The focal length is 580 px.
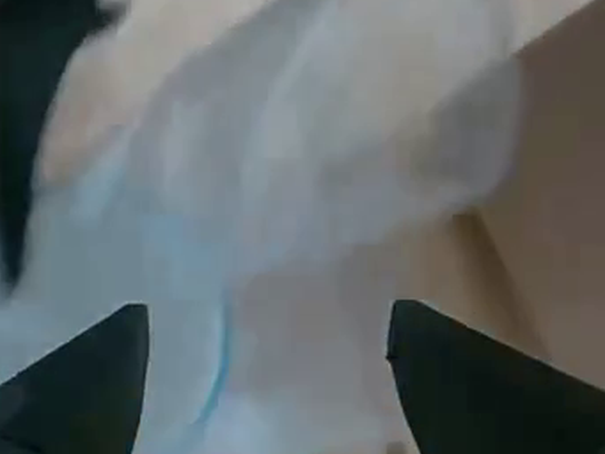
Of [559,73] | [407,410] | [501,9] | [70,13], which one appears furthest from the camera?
[501,9]

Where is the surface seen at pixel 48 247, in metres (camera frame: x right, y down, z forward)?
(-0.115, 0.009, 0.246)

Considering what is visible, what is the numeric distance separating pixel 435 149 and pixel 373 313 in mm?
94

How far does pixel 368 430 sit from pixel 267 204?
0.115m

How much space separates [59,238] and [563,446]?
9.01 inches

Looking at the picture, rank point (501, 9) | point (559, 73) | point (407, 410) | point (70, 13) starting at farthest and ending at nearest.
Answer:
point (501, 9), point (559, 73), point (70, 13), point (407, 410)

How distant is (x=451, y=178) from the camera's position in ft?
1.032

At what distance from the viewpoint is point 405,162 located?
31.3 centimetres

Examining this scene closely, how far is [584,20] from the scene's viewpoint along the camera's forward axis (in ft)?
0.678

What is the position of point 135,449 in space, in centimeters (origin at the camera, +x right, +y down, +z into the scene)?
(-7.1, 9.5, 23.7)

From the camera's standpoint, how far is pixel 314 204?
0.293m

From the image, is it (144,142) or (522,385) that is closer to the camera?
(522,385)

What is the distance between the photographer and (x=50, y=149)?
0.257 m

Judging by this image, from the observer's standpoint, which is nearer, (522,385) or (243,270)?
(522,385)

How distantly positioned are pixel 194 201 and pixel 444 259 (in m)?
0.130

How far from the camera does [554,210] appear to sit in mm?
251

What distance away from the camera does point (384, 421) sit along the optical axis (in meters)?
0.276

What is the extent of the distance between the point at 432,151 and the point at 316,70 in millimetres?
75

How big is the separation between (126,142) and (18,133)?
143 mm

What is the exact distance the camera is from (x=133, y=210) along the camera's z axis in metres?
0.263

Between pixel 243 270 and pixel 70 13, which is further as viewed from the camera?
pixel 243 270

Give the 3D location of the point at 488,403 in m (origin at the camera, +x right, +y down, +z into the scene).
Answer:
(0.024, 0.023, 0.079)

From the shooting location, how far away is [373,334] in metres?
0.285
